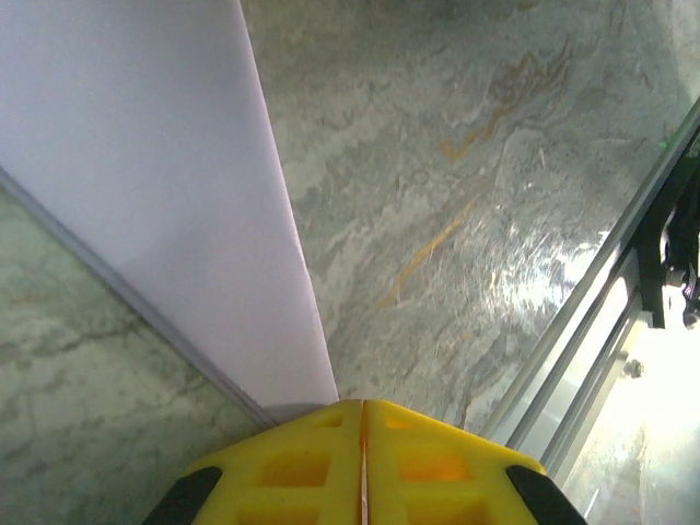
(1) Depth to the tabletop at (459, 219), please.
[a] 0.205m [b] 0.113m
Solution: b
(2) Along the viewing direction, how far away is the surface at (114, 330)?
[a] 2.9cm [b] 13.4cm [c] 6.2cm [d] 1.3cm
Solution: c
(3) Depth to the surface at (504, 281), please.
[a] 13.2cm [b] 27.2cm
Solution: a
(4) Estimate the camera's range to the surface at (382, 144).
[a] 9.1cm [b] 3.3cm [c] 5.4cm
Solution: a
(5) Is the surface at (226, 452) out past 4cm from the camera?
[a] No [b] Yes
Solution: b
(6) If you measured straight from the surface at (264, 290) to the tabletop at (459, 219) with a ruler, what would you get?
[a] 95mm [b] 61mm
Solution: b
